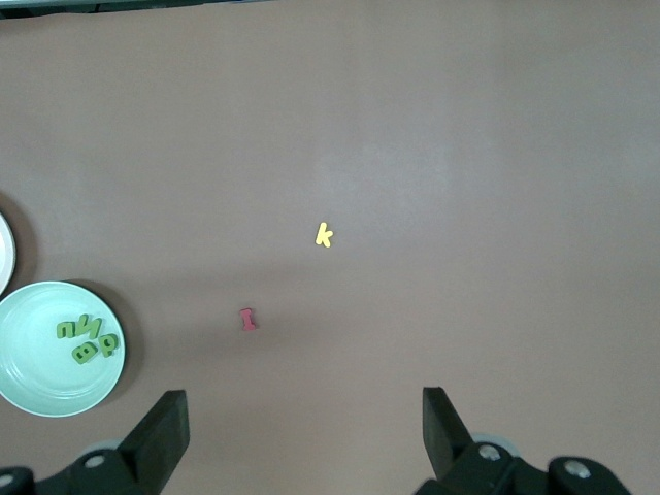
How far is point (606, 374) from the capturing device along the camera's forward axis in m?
0.625

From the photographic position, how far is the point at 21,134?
0.573 meters

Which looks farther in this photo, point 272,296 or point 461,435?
point 272,296

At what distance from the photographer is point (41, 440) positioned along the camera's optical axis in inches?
23.79

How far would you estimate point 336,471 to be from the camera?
623 mm

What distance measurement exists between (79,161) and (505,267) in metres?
0.653

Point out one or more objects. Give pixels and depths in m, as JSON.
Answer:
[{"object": "mint plate", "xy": [41, 387], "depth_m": 0.591}]

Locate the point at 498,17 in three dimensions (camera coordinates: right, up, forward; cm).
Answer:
(24.5, 34.1, 58.1)

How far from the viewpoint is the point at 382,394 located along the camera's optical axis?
24.25 inches

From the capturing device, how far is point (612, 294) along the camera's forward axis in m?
0.616

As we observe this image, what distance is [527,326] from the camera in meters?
0.615

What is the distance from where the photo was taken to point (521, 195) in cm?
60.0

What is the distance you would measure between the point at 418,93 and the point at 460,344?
385mm

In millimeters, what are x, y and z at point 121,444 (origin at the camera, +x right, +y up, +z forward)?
(-60, -56, 113)

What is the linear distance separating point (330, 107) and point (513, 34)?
291 millimetres

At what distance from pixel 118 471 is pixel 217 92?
56.7 centimetres
